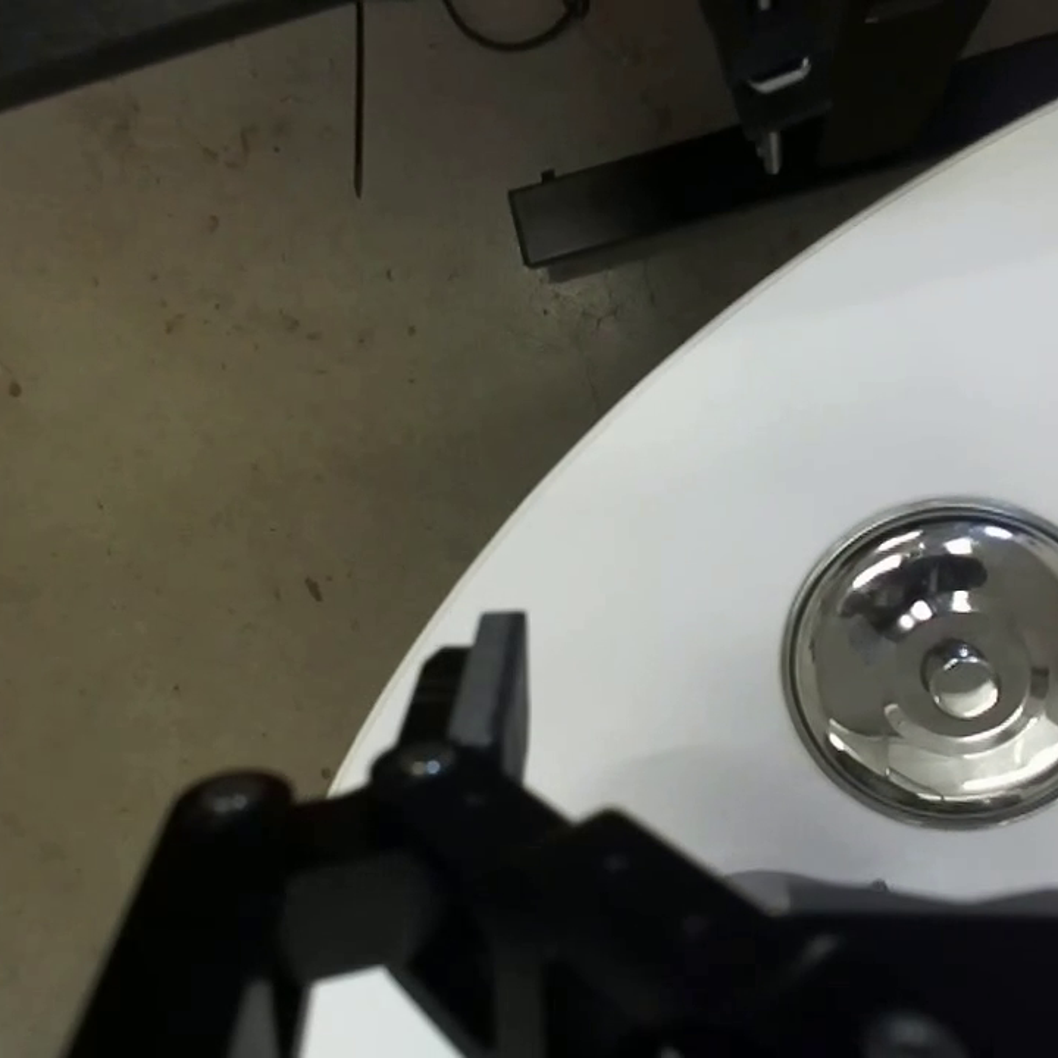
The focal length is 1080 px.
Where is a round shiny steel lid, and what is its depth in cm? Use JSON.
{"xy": [957, 614], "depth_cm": 30.6}
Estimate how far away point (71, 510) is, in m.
1.191
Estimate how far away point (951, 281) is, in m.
0.298
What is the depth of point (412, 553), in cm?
114.0
